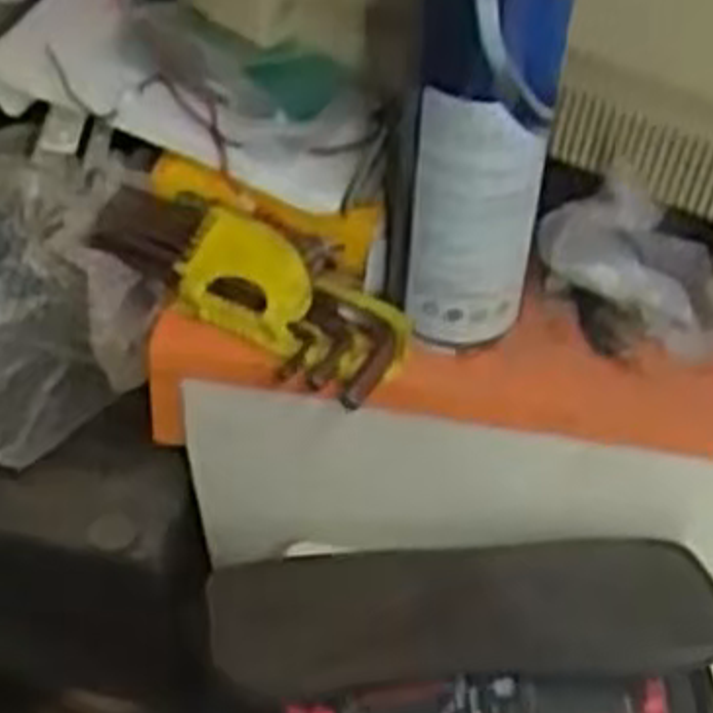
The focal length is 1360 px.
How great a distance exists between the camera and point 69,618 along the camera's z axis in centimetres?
76.8

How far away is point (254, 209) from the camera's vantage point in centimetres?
64.9

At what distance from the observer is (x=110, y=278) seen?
660 millimetres

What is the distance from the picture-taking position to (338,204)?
0.671 meters

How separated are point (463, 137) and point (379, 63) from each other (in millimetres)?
100

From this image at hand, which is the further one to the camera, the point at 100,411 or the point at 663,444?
the point at 100,411

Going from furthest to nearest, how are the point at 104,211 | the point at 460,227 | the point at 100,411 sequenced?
the point at 100,411
the point at 104,211
the point at 460,227

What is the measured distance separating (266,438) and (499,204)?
0.160m

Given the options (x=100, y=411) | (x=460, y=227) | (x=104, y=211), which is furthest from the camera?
(x=100, y=411)

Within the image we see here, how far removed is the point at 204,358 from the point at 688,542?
0.253 metres

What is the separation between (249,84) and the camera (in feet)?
2.120

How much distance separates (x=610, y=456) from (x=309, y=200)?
18.7 cm

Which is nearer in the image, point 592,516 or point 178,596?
point 592,516

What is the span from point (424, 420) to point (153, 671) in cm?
25.6

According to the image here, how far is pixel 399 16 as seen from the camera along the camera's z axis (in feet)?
1.994

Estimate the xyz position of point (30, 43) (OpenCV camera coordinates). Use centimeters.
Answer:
(-15.8, -15.0, 68.8)

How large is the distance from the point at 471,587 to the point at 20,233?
270mm

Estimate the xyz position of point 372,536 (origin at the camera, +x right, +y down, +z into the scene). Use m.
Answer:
(0.008, 0.093, 0.700)

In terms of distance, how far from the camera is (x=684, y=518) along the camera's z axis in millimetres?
653

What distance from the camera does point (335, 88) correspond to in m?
0.668

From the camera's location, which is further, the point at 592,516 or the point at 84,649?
the point at 84,649

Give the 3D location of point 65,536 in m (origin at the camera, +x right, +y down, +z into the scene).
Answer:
(-0.155, 0.096, 0.721)

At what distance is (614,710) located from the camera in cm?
58.1
